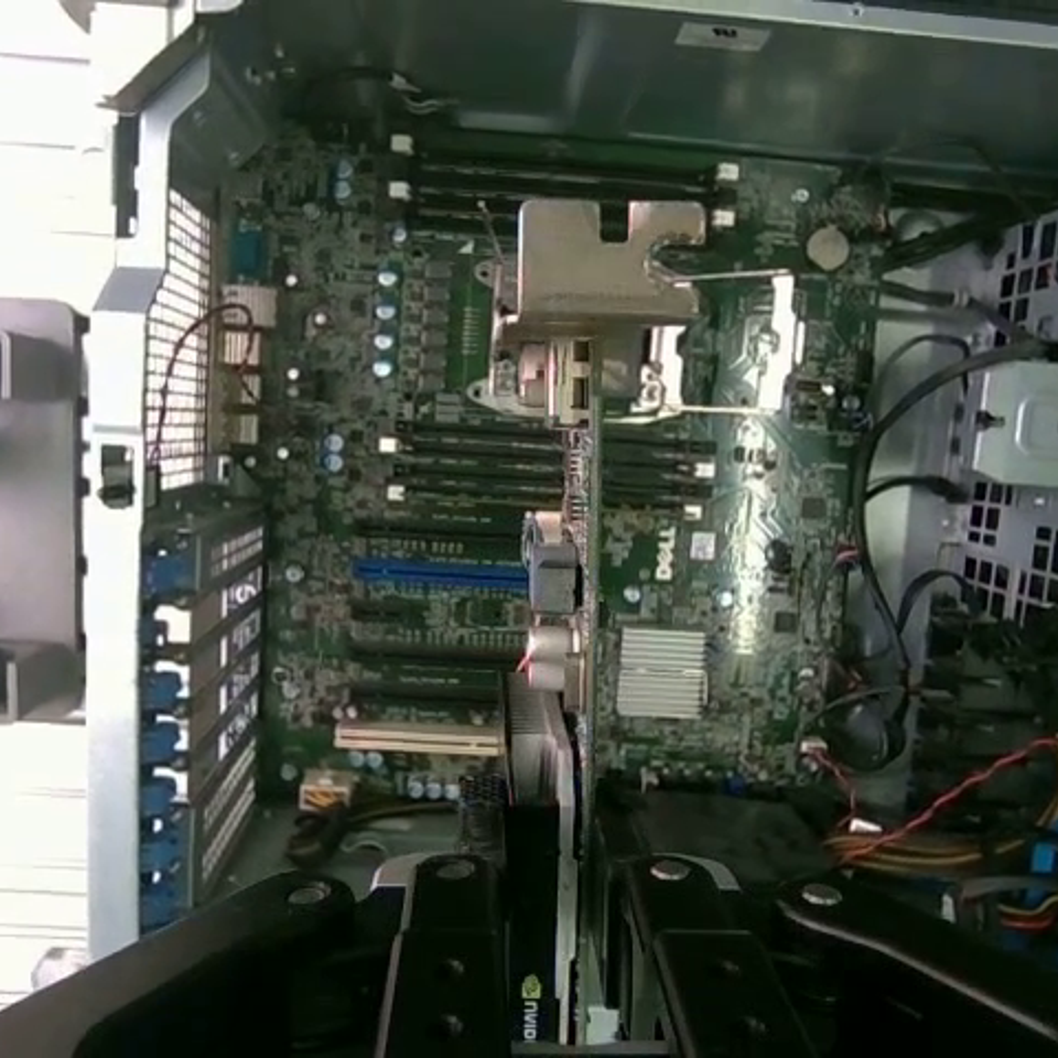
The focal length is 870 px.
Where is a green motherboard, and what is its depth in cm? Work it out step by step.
Pixel: (400, 486)
Edge pixels: (255, 470), (848, 453)
Apparent size = √((848 - 255)² + (470 - 453)²) = 593 px
Actual size ≈ 28.7 cm
Distance from the camera = focal length · actual size / apparent size = 870 · 28.7 / 593 = 42.1 cm
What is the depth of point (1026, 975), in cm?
8.5
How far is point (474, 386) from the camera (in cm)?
41.2
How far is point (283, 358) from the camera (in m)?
0.405
